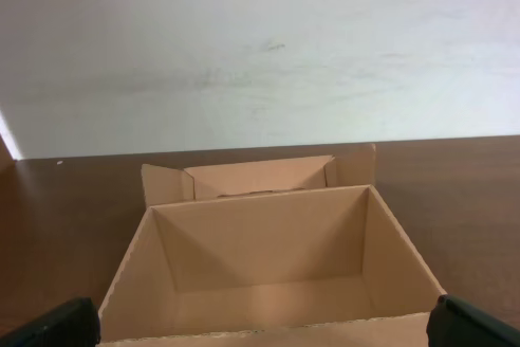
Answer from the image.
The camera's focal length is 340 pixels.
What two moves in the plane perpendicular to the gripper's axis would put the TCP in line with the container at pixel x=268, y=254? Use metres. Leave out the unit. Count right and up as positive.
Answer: (-0.001, -0.121)
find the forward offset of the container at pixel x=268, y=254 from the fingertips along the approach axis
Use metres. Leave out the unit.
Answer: 0.190
